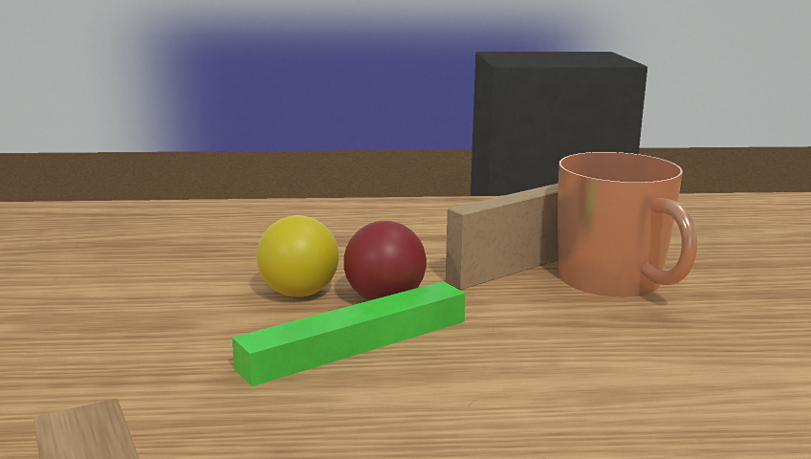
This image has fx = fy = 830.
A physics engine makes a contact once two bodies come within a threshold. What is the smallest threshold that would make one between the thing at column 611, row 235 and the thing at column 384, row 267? 104 mm.
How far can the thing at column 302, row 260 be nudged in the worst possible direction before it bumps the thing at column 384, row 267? 5 mm.
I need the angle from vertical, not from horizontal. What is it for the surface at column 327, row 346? 0°.
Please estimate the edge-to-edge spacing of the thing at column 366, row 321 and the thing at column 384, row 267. 7 mm.
